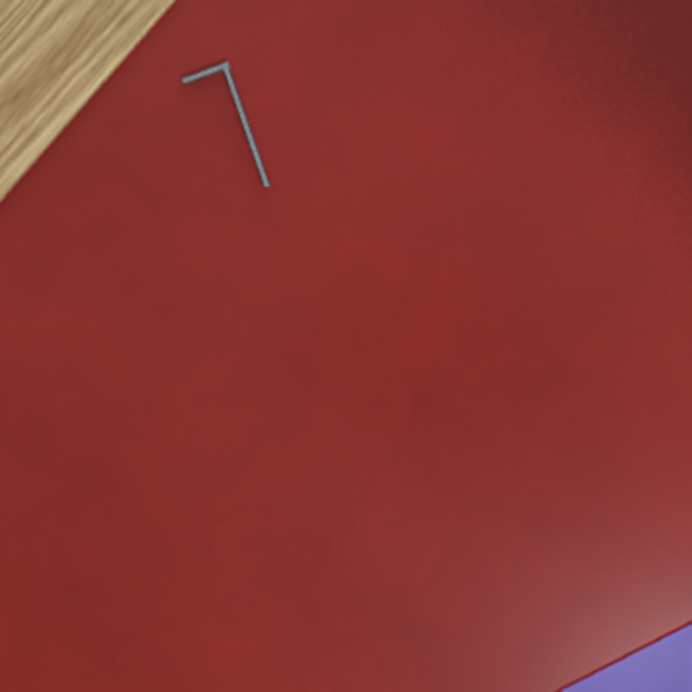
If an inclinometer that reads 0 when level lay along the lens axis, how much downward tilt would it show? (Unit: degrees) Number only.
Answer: 85
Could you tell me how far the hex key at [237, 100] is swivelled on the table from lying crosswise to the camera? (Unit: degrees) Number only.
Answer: 71
